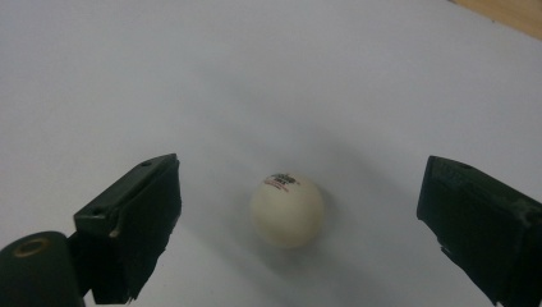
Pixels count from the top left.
width of the ball located at (288, 211) = 3.8 cm
camera depth of the ball located at (288, 211) = 13.6 cm
